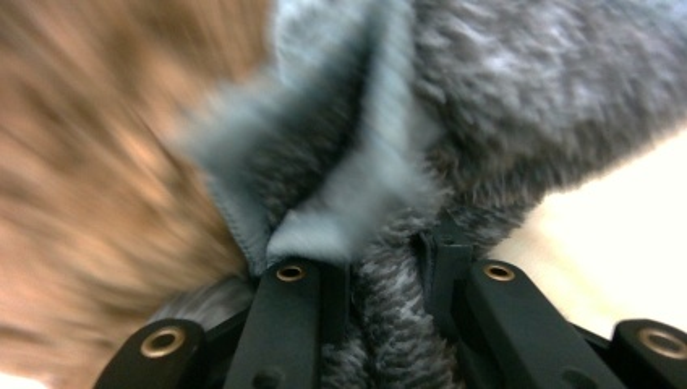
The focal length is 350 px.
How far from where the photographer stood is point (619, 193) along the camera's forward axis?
132mm

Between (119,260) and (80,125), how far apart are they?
3.1cm

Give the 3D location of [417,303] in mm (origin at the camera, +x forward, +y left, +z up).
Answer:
(79, -17, -25)

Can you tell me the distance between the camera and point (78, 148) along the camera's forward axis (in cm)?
7.4

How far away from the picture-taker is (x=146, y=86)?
0.073 m

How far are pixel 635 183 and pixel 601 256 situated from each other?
0.107ft

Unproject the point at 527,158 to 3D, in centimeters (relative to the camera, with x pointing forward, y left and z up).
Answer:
(7.9, -4.2, 0.8)

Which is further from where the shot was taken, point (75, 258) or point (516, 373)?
point (75, 258)

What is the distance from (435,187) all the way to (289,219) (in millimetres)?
36

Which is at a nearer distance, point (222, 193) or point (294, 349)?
point (294, 349)

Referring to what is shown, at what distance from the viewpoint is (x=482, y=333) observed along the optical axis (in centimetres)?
6.5

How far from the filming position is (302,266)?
73 millimetres

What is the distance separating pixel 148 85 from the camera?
73 mm

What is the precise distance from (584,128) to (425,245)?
4.1 centimetres

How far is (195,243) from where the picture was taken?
8.6 cm

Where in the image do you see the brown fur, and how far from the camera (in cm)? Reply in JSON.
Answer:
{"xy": [99, 185], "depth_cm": 7.6}

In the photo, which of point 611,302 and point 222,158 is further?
point 611,302

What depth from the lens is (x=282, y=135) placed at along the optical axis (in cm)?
7.9
